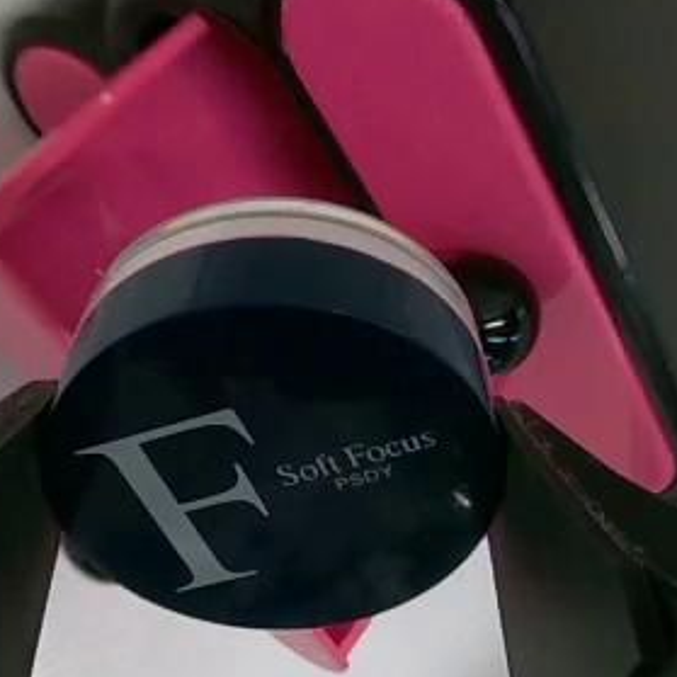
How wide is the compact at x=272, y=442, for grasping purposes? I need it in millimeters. Approximately 58 millimeters
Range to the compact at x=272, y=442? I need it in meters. Approximately 0.127 meters
